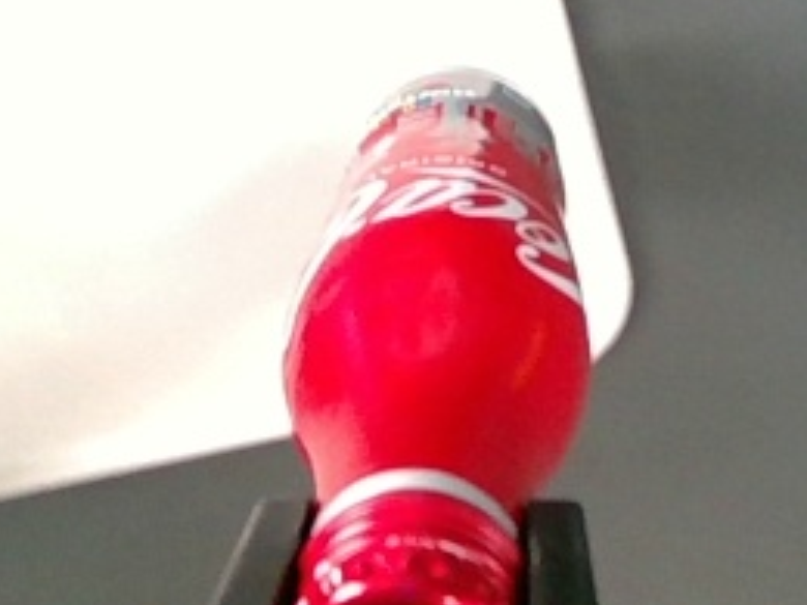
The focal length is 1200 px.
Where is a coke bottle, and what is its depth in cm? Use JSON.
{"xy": [439, 311], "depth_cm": 16.1}
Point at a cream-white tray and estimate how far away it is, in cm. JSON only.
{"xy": [32, 32], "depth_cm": 39.6}
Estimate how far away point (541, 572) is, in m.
0.13
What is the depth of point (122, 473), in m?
0.44
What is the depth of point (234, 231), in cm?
41.1
